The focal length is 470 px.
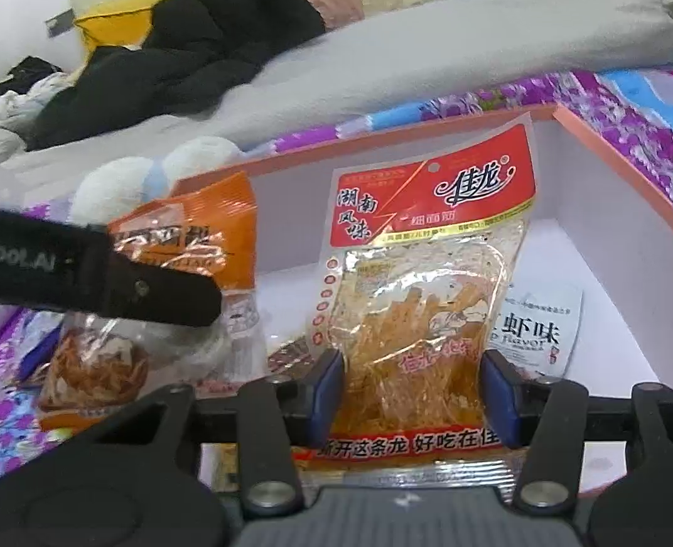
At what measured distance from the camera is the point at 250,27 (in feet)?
2.65

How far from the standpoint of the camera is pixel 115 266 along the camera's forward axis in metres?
0.12

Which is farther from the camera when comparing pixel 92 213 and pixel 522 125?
pixel 92 213

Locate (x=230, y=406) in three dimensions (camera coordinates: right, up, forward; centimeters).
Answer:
(-2.2, -2.7, 9.0)

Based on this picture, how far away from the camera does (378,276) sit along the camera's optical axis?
17.2 centimetres

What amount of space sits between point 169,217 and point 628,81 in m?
0.70

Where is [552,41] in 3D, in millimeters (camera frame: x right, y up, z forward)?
(322, 358, 597)

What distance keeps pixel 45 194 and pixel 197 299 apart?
64.1cm

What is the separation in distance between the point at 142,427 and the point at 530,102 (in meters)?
0.60

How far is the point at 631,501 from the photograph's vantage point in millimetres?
47

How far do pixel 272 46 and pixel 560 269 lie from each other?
72.6 centimetres

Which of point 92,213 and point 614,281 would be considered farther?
point 92,213

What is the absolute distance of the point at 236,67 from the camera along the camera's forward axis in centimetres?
77.0

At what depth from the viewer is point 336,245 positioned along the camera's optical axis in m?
0.19

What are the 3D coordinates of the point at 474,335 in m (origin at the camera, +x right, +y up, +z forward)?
(0.043, -0.020, 0.140)

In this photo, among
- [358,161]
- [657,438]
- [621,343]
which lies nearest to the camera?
[657,438]

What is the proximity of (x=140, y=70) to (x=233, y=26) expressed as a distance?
207 mm

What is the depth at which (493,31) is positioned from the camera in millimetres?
652

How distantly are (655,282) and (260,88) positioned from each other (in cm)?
65.9

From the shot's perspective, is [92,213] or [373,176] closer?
[373,176]

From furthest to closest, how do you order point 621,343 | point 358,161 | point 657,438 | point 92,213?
point 92,213, point 358,161, point 621,343, point 657,438

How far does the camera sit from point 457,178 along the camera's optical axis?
18.8 centimetres

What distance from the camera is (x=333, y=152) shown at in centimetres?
36.6
